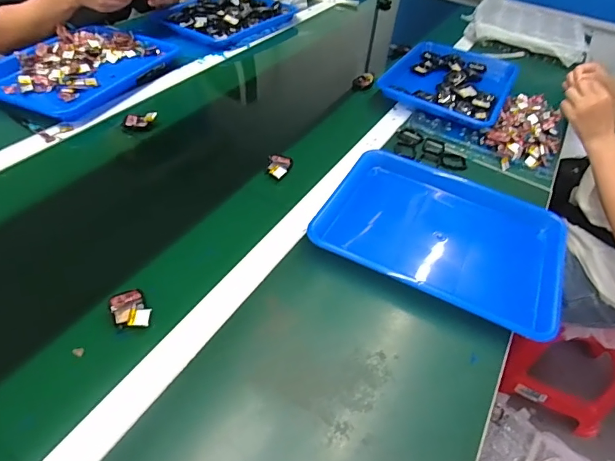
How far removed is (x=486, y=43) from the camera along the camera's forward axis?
3.696 feet

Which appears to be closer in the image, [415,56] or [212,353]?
[212,353]

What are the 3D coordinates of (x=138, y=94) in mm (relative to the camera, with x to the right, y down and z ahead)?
(-319, -260, 819)

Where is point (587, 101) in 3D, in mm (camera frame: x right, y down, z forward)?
(482, -224, 699)

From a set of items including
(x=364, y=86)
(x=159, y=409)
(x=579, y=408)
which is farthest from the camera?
(x=579, y=408)

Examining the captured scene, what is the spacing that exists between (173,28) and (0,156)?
51.4 centimetres

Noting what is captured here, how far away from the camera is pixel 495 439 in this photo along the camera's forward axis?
881 mm

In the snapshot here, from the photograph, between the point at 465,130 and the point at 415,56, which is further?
the point at 415,56

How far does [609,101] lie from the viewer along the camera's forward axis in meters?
0.687

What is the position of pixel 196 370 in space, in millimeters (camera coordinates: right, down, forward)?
(-120, 152, 470)

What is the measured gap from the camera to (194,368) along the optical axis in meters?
0.470

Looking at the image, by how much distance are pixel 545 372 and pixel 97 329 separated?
1266 millimetres

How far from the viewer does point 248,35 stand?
103.0cm

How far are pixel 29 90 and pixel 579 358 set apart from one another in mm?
1600

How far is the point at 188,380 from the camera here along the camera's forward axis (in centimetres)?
46.2

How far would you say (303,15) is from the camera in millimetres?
1182

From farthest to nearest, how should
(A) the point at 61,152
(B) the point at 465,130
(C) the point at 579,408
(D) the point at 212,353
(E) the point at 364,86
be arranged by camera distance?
(C) the point at 579,408 → (E) the point at 364,86 → (B) the point at 465,130 → (A) the point at 61,152 → (D) the point at 212,353

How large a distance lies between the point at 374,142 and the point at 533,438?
0.720 m

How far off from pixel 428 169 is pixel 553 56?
0.691 metres

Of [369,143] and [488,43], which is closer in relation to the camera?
[369,143]

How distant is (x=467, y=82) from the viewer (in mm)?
892

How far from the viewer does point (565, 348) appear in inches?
51.94

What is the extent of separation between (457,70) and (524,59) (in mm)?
328
